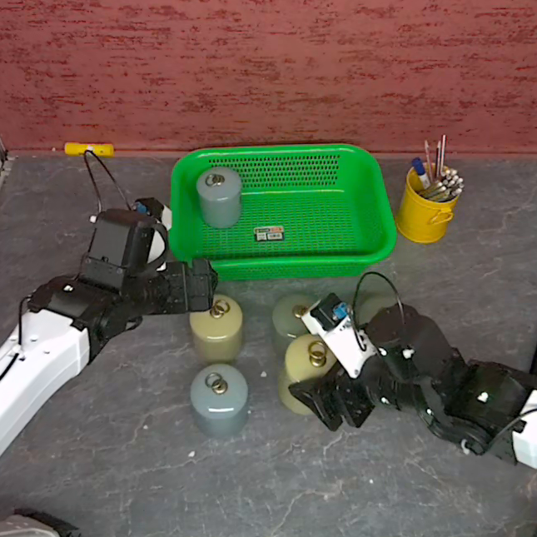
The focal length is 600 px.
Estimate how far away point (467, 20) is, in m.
1.029
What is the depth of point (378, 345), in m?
0.604
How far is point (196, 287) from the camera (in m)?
0.759
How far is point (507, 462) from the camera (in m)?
0.564
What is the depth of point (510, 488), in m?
0.836
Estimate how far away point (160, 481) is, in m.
0.840
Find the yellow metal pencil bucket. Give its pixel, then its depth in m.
(424, 219), 1.048 m
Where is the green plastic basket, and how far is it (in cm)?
(310, 211), 114.4 cm
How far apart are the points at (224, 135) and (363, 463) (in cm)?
67.6
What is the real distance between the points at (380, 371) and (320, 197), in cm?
52.8
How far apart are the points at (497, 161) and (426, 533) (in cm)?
73.7
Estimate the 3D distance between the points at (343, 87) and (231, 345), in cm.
52.9
